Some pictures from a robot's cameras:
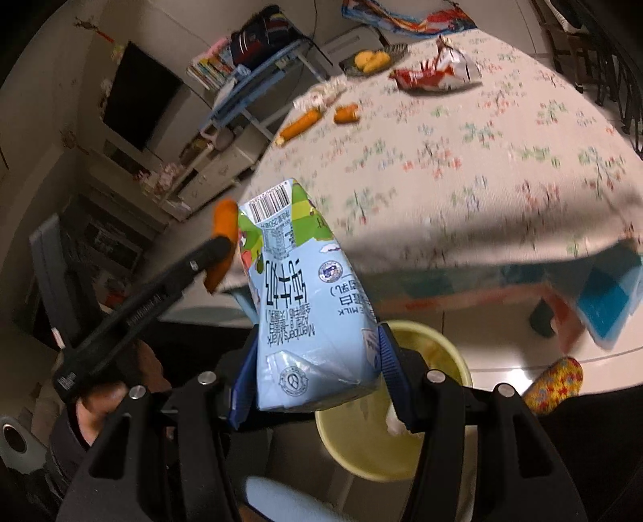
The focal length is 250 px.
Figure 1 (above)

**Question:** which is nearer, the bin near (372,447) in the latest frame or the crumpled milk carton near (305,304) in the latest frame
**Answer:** crumpled milk carton

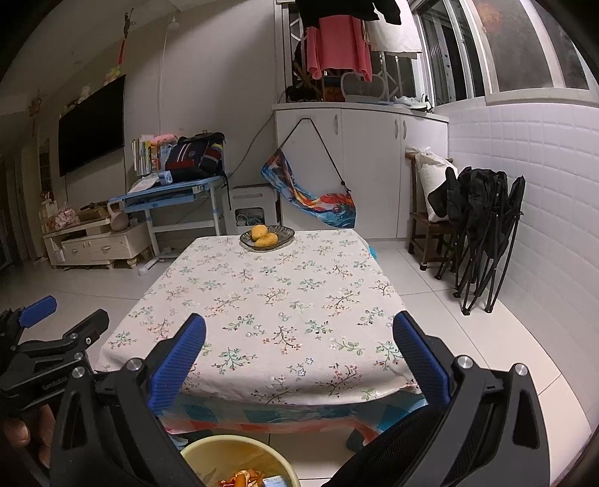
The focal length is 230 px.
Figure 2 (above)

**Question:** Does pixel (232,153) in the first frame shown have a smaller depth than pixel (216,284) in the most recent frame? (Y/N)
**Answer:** N.

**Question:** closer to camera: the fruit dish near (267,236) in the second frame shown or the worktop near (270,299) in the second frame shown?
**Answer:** worktop

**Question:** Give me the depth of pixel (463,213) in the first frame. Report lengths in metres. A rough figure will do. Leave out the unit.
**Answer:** 0.14

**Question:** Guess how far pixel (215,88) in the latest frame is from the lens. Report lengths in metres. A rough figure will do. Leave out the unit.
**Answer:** 1.32

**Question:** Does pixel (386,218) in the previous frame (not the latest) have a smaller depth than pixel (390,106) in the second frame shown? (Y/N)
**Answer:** Y.

